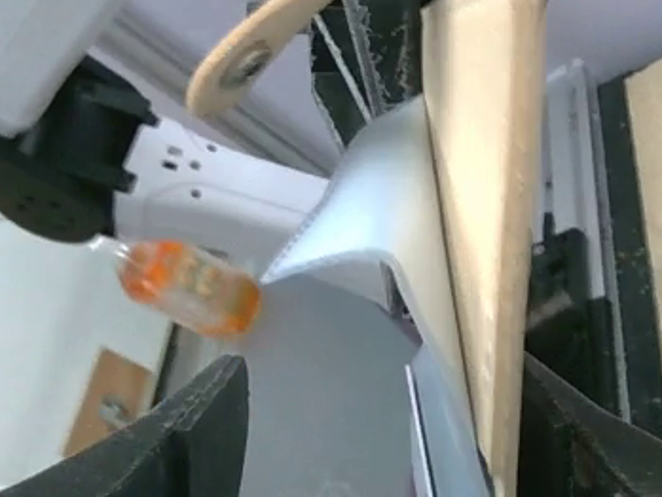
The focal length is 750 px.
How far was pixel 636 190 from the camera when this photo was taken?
0.575m

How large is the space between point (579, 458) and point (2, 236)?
2907 mm

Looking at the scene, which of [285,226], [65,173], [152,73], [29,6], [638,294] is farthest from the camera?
[152,73]

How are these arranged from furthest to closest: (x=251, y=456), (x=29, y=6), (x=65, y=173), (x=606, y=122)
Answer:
(x=251, y=456) → (x=606, y=122) → (x=65, y=173) → (x=29, y=6)

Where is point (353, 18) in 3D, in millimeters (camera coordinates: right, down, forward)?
(5, -46, 151)

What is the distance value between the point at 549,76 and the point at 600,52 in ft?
0.181

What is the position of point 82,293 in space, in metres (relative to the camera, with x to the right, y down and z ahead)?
(-0.937, 0.172, 2.872)

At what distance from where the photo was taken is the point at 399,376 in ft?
2.210

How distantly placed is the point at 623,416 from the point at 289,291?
0.491 meters

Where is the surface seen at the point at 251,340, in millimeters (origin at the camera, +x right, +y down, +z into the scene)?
(-97, 114, 920)

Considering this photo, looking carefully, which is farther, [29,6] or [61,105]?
[61,105]

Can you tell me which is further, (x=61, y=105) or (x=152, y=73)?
(x=152, y=73)

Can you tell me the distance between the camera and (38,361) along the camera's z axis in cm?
267.6

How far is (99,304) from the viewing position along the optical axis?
2.901 meters

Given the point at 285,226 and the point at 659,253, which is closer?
the point at 285,226

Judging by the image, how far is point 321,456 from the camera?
70.2cm

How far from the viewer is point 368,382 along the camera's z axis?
0.702 metres

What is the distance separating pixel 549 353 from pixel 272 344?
1.382 ft

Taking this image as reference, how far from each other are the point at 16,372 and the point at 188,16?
221.2cm

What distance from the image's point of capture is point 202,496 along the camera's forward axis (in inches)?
4.17

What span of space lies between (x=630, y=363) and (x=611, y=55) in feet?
1.040

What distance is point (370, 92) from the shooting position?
15.6cm

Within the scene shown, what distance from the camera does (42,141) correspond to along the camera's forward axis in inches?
16.28
